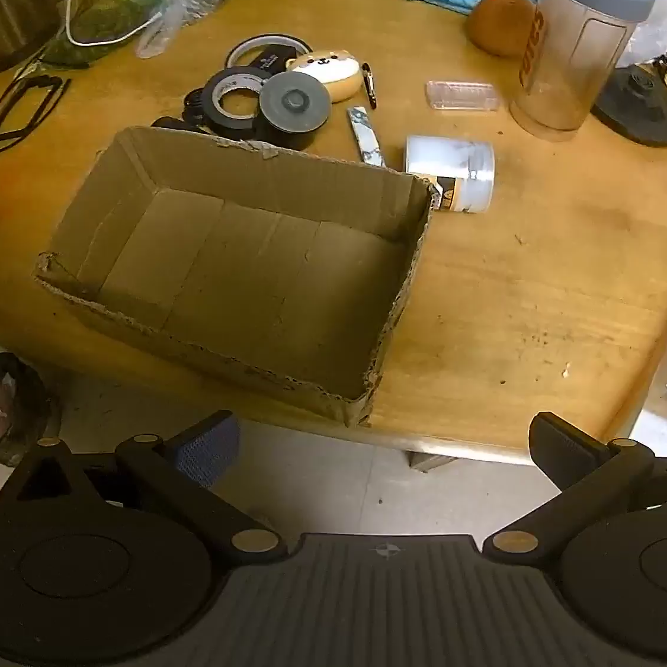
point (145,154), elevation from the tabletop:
0.057 m
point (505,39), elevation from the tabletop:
0.030 m
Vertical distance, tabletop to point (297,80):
0.054 m
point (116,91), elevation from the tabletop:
0.000 m
